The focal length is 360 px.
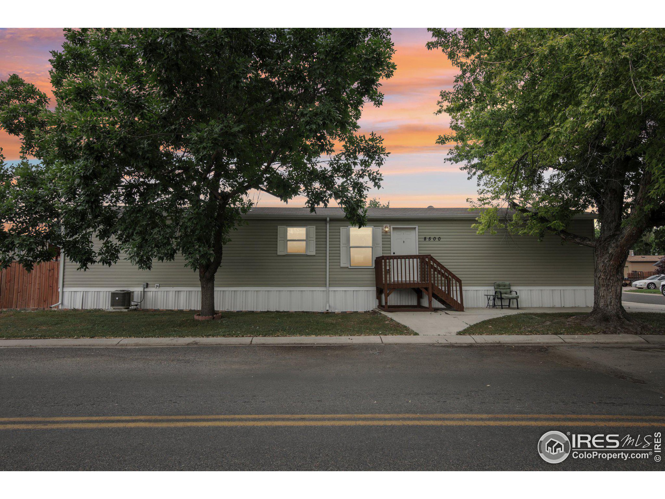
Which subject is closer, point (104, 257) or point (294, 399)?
point (294, 399)

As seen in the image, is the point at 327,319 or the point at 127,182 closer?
the point at 127,182

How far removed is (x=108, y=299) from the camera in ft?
45.4

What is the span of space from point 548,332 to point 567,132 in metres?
4.79

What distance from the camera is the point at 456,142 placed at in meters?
18.4

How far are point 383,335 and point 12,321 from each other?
35.4 feet

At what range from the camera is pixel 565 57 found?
25.2 feet

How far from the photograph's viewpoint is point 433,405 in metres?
4.30

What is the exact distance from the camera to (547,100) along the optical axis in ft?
27.0

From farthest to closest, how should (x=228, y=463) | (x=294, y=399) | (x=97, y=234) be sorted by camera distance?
1. (x=97, y=234)
2. (x=294, y=399)
3. (x=228, y=463)

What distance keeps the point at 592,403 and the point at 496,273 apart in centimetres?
1079

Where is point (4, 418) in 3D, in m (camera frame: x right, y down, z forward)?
(-3.52, 1.81, 3.90)

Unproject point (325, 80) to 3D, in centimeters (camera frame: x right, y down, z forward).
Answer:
(-19, -423, 911)

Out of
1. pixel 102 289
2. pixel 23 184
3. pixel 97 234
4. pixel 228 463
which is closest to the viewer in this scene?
pixel 228 463

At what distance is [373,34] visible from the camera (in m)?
9.98

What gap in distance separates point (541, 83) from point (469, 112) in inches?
185

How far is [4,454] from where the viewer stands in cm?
308

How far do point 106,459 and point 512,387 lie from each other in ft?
15.6

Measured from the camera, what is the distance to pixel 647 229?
11.0m

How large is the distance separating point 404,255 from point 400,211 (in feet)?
7.44

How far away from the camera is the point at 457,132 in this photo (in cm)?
1750

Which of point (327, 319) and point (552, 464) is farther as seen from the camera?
point (327, 319)

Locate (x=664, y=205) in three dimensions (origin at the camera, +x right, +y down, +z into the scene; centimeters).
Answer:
(884, -118, 968)
